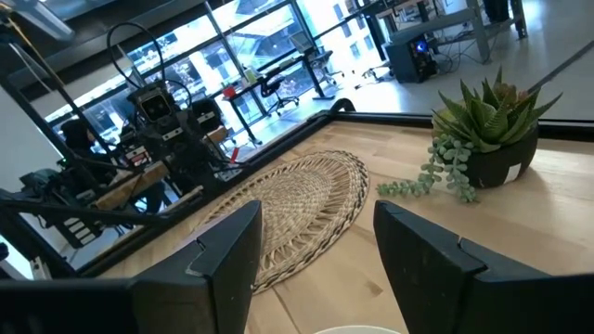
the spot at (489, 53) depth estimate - 9.6 ft.
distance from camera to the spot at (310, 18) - 14.5 ft.
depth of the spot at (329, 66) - 15.0 ft.
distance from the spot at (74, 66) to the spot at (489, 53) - 15.4 ft.
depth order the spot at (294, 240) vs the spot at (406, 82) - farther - The spot at (406, 82).
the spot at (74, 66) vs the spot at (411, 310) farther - The spot at (74, 66).
